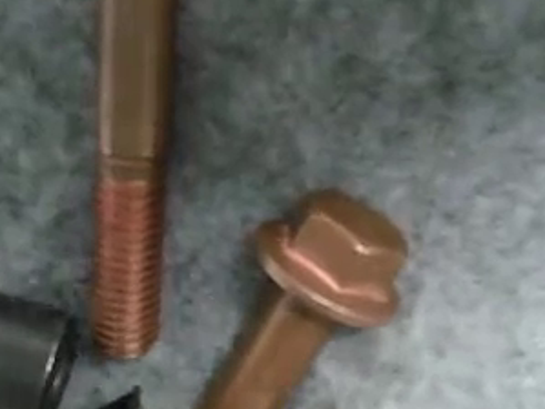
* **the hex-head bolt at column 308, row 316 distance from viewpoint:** 11 cm
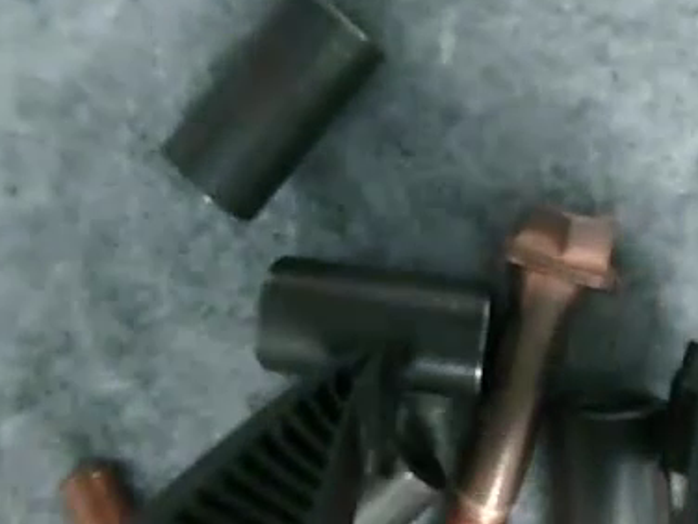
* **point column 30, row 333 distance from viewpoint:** 14 cm
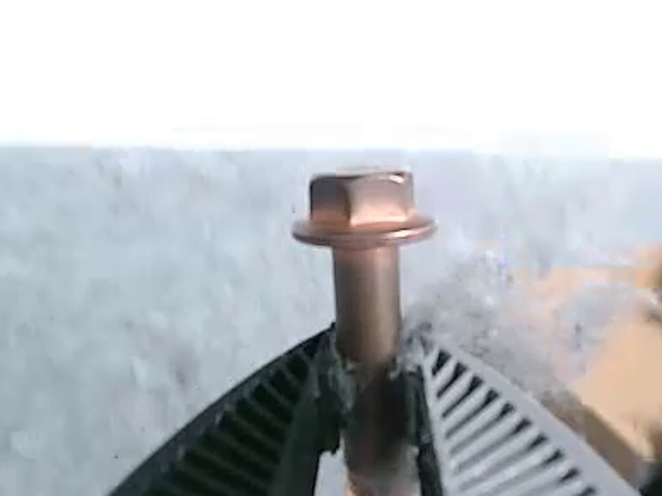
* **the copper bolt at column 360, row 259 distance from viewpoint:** 12 cm
